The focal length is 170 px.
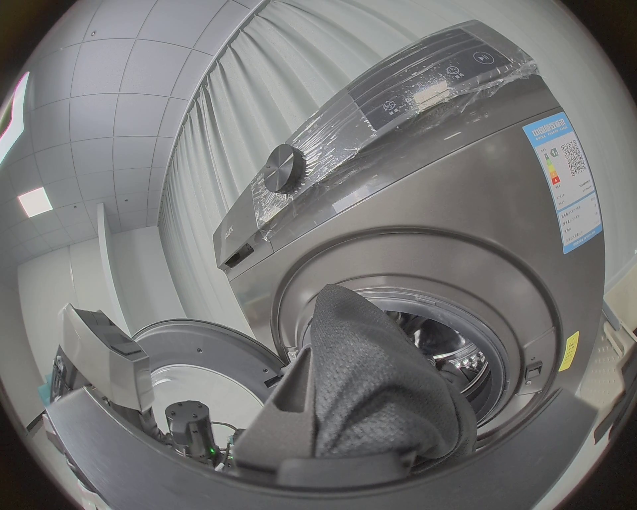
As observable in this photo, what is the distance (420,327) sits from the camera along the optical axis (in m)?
0.459

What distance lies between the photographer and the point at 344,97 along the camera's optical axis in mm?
138

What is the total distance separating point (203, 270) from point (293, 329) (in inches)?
75.68

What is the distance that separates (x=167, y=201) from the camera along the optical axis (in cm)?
238.5

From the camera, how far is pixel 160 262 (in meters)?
2.941

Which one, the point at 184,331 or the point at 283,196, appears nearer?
the point at 283,196

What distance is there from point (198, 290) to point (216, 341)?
7.312ft

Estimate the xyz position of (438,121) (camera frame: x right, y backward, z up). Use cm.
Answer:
(9.5, -9.8, 10.6)

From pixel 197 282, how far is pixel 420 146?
8.229 ft

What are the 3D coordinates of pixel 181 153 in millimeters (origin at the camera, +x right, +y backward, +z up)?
(-1797, -1675, 1333)

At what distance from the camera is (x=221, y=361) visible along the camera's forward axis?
0.849ft

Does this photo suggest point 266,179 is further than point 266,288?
No

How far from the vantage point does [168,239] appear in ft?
8.857

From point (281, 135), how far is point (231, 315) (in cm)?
159.9

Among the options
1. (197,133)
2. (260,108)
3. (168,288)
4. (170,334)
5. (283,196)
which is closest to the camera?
(283,196)

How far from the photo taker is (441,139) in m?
0.103

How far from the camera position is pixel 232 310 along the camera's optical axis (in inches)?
58.52
